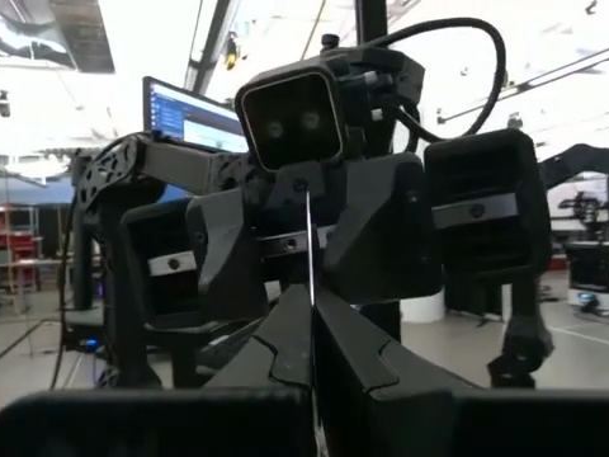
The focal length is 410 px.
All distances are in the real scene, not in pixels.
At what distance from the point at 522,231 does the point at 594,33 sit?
5418 millimetres

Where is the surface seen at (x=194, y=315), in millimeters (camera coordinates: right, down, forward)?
(-56, 44, 204)

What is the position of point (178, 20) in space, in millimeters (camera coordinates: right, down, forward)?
(-931, -1524, 2951)

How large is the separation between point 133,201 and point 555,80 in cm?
559.1

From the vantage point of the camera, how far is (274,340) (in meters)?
0.07

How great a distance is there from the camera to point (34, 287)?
15.360ft

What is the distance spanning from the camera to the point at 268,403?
0.04m

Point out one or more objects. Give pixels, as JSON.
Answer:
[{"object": "thin tool blade", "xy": [310, 274]}]

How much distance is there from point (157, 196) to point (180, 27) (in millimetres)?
3019

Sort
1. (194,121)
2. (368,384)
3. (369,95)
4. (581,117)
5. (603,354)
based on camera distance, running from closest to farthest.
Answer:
(368,384) < (369,95) < (194,121) < (603,354) < (581,117)

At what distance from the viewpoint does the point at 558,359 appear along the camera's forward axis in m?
3.37

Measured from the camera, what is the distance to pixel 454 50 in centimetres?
440.7

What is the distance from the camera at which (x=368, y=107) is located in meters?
0.25

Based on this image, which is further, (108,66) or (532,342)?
(108,66)

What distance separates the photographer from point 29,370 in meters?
3.07

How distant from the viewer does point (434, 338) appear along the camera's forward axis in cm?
383.8

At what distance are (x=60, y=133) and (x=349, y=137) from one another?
208.77 inches

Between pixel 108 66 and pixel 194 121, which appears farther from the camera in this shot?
pixel 108 66
